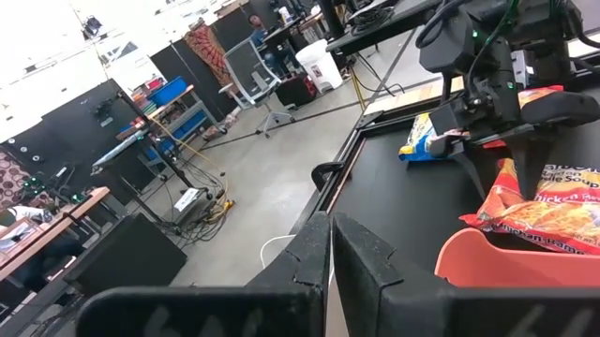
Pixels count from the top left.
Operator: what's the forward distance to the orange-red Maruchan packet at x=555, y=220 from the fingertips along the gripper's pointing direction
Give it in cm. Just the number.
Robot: 17.0
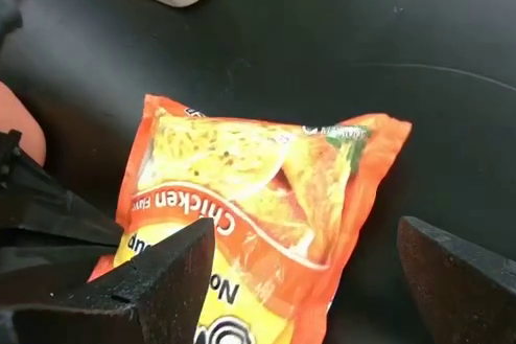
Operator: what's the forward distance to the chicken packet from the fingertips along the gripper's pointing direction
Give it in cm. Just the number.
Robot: 3.8
